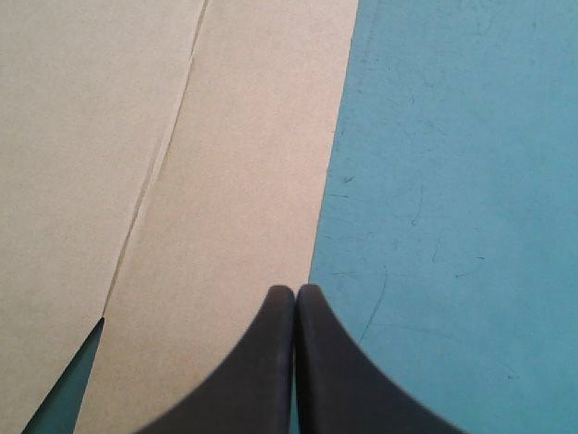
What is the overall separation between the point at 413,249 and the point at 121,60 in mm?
209

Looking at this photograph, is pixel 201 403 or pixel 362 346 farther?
pixel 362 346

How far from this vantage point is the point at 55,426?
0.723 feet

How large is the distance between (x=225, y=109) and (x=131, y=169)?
6.6 centimetres

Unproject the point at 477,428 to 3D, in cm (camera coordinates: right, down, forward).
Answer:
(9.6, 10.7, 23.9)

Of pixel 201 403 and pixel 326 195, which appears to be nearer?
pixel 201 403

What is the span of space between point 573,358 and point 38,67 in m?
0.346

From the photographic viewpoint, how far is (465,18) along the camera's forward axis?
31.4 centimetres

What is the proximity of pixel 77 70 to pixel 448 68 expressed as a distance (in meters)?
0.235

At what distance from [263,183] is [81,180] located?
0.330ft

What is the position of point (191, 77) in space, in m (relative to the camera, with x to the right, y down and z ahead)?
(-0.060, -0.087, 0.280)

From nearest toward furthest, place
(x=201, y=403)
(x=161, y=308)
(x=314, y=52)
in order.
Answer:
(x=201, y=403), (x=161, y=308), (x=314, y=52)

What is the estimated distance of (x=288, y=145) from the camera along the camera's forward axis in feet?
0.897

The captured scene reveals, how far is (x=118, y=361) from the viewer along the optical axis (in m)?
0.231

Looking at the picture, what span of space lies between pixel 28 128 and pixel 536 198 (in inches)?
11.85

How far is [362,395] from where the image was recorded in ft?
0.238

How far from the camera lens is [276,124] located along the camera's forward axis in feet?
0.908

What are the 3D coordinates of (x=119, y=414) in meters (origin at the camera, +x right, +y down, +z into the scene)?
(-0.081, 0.094, 0.224)

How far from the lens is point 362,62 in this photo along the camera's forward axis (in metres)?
0.297

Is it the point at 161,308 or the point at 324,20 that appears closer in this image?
the point at 161,308

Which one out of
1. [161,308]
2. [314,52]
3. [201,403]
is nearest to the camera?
[201,403]

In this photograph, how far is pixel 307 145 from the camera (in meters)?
0.275

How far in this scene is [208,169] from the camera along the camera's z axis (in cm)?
26.4
